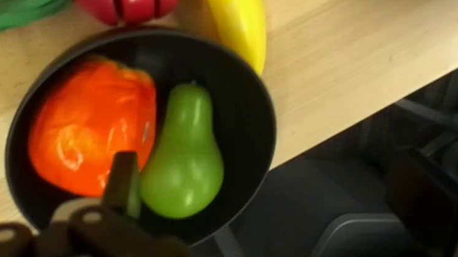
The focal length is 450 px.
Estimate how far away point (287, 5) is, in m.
0.316
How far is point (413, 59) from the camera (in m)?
0.367
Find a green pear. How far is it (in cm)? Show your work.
Location: (183, 169)
Endpoints: (167, 217), (210, 99)
Size in the image = √((210 - 167)² + (217 - 99)²) = 126 px
Physical size ≈ 8.6 cm
Distance = focal length × physical size / size in the image = 450 × 8.6 / 126 = 30.7 cm
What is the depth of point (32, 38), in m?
0.285
